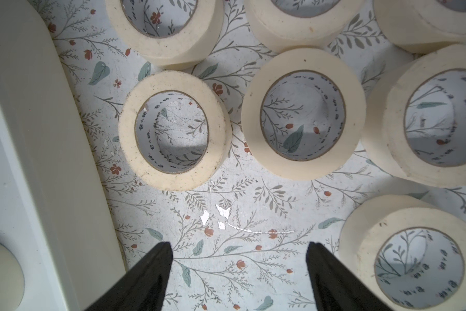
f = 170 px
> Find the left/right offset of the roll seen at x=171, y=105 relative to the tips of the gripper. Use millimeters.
Left: 88 mm.
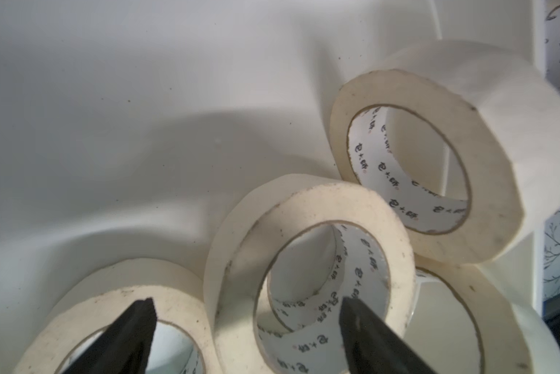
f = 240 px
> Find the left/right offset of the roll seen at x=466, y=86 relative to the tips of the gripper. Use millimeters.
Right: 90 mm.
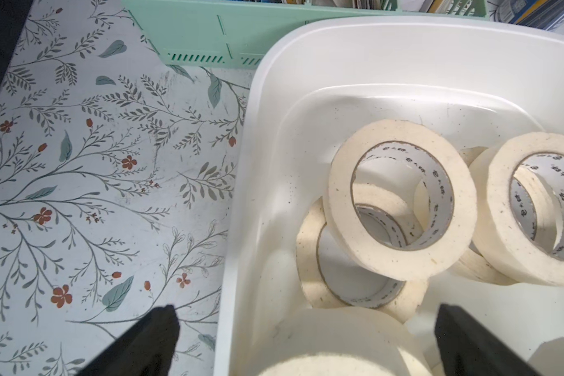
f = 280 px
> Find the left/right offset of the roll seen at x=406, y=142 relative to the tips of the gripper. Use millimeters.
Right: 84 mm.
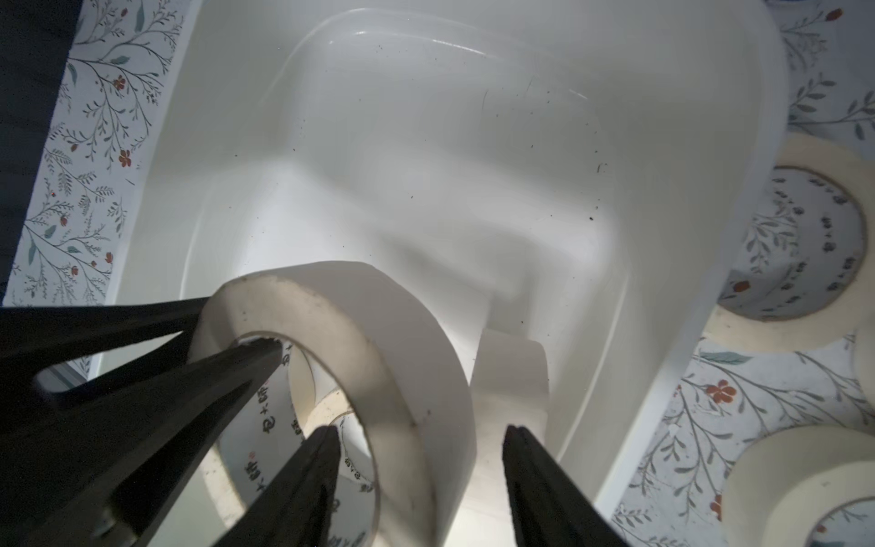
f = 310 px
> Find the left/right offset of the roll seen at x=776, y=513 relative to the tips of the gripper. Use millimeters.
Right: 219 mm.
